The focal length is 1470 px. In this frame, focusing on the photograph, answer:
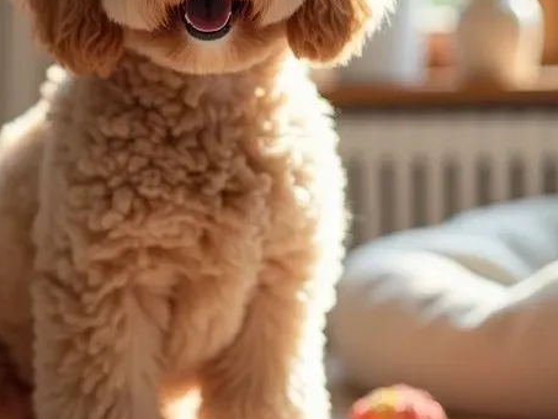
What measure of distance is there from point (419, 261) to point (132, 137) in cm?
105

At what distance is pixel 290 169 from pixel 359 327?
3.05 feet

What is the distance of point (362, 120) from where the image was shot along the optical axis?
3.25 meters

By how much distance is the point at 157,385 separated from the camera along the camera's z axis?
1647mm

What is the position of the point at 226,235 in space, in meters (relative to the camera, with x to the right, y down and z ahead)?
(-0.06, 0.03, 1.61)

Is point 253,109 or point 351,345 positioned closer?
point 253,109

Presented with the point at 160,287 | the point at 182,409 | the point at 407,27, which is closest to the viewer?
the point at 160,287

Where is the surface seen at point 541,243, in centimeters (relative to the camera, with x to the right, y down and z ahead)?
(49, 6, 279)

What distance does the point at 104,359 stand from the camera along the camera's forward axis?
159 centimetres

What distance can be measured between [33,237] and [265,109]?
304 millimetres

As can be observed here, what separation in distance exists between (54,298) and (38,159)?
0.70 ft

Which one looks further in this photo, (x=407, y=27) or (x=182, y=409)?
(x=407, y=27)

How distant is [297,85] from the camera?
5.73 ft

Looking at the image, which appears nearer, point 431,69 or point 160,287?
point 160,287

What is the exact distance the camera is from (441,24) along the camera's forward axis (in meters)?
3.63

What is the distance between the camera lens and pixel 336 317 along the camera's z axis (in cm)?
262

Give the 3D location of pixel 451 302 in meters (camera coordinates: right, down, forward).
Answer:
(0.28, 0.15, 2.42)

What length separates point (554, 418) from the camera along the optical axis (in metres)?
2.36

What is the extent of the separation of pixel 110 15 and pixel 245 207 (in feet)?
0.85

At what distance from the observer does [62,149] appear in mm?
1649

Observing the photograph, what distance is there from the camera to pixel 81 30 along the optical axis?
1.59m

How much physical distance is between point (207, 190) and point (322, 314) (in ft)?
0.83

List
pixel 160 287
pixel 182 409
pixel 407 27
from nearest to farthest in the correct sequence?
pixel 160 287 → pixel 182 409 → pixel 407 27
